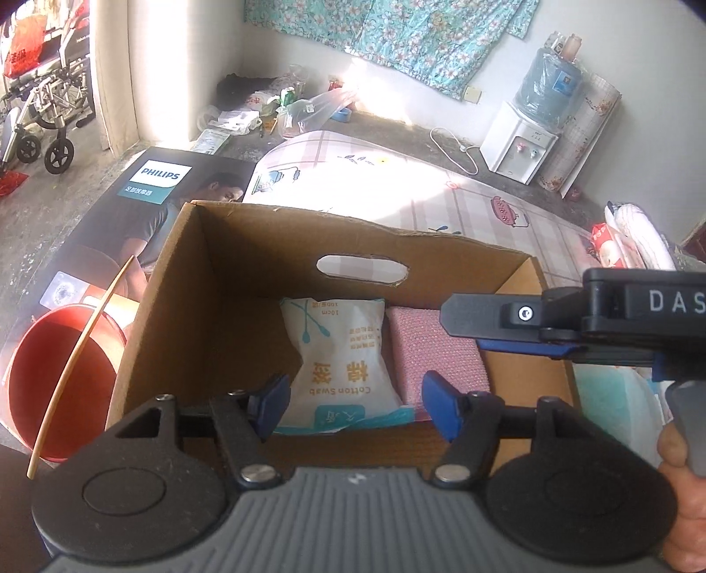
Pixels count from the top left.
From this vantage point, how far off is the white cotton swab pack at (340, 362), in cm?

26.3 centimeters

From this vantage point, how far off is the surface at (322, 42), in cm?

125.6 centimeters

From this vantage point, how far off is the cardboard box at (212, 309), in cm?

28.1 centimeters

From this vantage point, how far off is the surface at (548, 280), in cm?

44.0 centimeters

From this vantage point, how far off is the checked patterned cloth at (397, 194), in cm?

46.5 centimeters

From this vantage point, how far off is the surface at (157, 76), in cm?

93.8 centimeters

